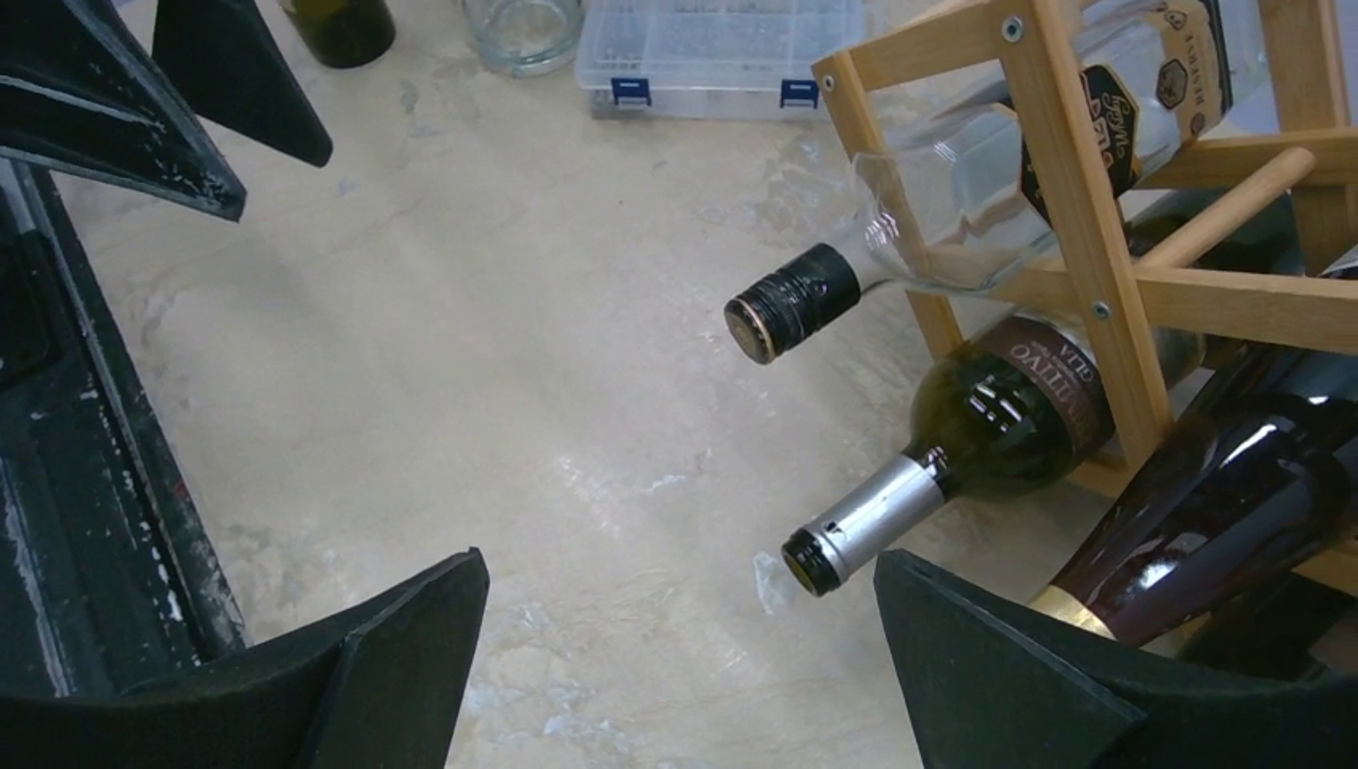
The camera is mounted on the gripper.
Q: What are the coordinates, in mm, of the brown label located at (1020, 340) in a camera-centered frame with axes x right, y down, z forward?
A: (142, -23, 299)
